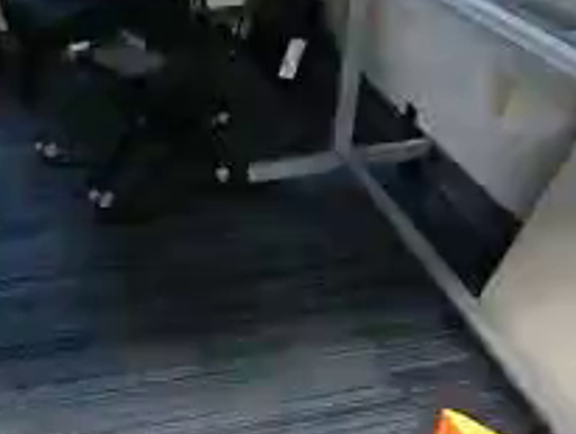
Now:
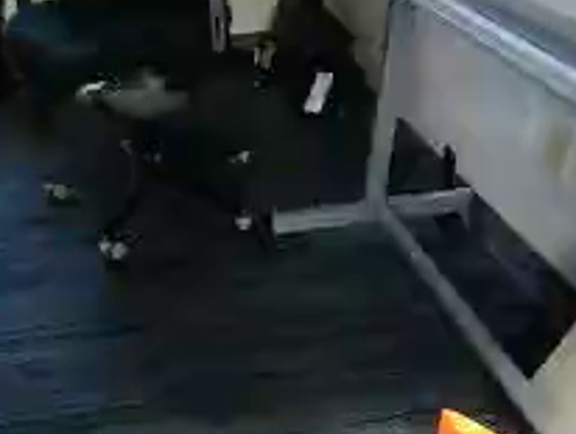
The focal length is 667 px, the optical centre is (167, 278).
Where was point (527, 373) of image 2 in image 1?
[475, 293]
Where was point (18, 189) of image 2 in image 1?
[11, 148]
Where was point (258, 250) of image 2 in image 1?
[236, 197]
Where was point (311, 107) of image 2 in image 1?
[285, 74]
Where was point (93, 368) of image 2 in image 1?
[86, 300]
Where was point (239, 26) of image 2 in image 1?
out of view
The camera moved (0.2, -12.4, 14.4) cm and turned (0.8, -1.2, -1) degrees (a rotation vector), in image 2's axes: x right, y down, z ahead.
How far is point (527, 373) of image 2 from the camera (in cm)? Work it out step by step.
Match in image 1: (475, 293)
Lens distortion: small
Without the rotation = (475, 293) rotated by (-0.8, 1.2, 1) degrees = (492, 308)
Disparity in y = 308 - 373 = -65 px
Pixels from centre = 308 - 278 = 30 px
Depth = (focal length * move down - pixels from centre * move ahead) / disparity = (667 * (-12.4) - 30 * 14.4) / (-65) = (-8270.8 - 432) / (-65) = -8702.8 / (-65) = 133.9 cm
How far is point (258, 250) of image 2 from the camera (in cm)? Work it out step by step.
Match in image 1: (236, 197)
Lens distortion: small
Without the rotation = (236, 197) rotated by (-0.8, 1.2, 1) degrees = (251, 208)
Disparity in y = 208 - 250 = -42 px
Pixels from centre = 208 - 278 = -70 px
Depth = (focal length * move down - pixels from centre * move ahead) / disparity = (667 * (-12.4) - (-70) * 14.4) / (-42) = (-8270.8 - (-1008)) / (-42) = -7262.8 / (-42) = 172.9 cm
